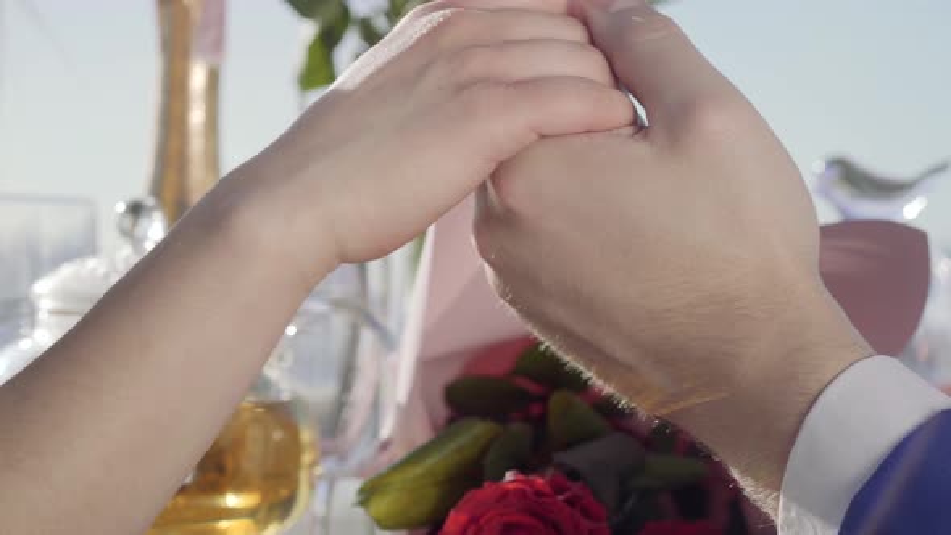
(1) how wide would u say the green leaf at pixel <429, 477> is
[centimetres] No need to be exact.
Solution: ~3 cm.
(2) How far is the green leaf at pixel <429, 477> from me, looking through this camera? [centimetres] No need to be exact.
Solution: ~73 cm.
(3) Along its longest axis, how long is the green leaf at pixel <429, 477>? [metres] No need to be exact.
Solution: ~0.06 m.
